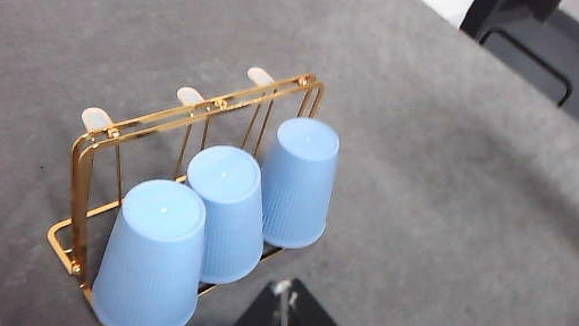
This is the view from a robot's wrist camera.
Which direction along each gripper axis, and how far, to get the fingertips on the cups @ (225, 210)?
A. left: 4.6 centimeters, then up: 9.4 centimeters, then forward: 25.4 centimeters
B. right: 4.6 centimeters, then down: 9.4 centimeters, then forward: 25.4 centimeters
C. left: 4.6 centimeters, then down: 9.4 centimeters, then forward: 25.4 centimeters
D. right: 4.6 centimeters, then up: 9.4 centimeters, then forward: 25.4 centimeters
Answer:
C.
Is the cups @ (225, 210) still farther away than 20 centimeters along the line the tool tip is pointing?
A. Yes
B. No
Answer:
A.
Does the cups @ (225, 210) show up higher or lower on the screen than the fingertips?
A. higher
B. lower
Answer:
A.
